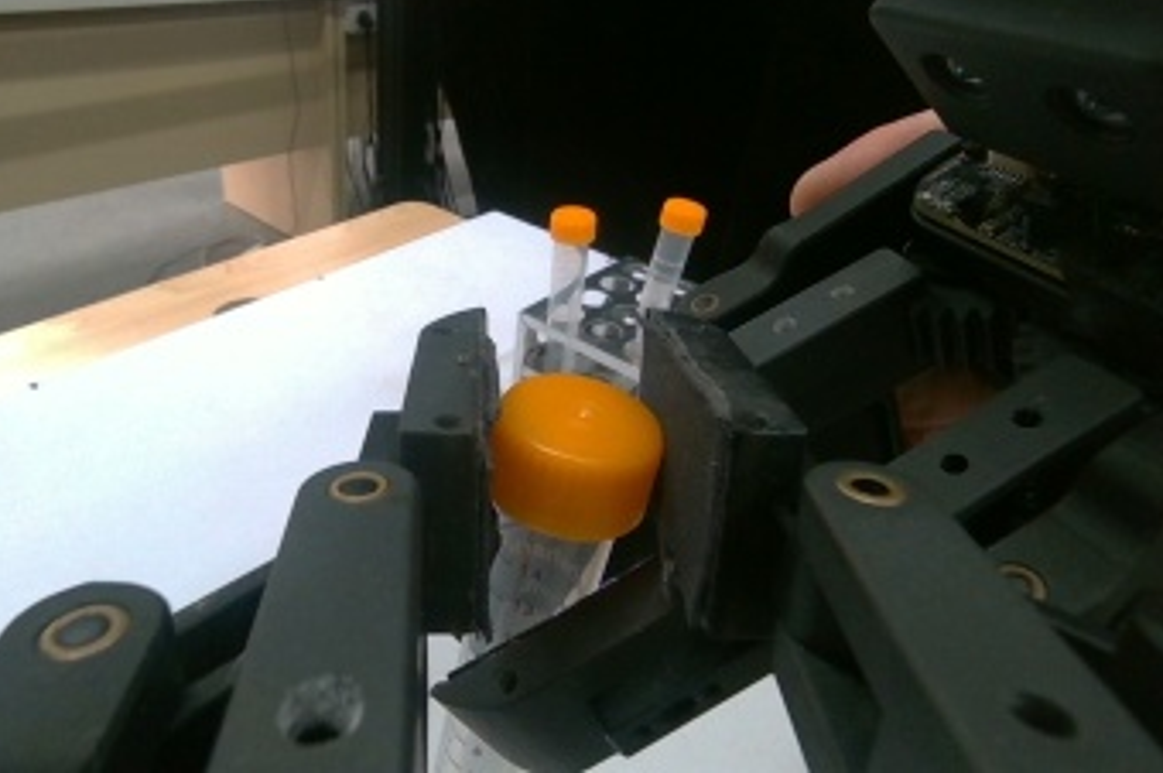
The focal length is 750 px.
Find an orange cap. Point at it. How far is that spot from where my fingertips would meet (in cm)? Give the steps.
Where the fingertips would meet: pixel (555, 375), depth ~ 11.2 cm
Orange cap: pixel (576, 442), depth ~ 8.9 cm
Forward = object depth - fingertip depth = 8.9 - 11.2 = -2.3 cm
Right of the fingertips ~ 0.1 cm
Down from the fingertips ~ 0.8 cm
Total distance = sqrt(forward**2 + right**2 + down**2) = sqrt((-2.3)**2 + 0.1**2 + 0.8**2) = 2.4 cm
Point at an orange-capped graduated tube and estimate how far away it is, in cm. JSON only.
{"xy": [682, 213], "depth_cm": 35.9}
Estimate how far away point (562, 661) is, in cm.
9.3
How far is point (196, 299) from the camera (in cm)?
54.5
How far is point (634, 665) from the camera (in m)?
0.093
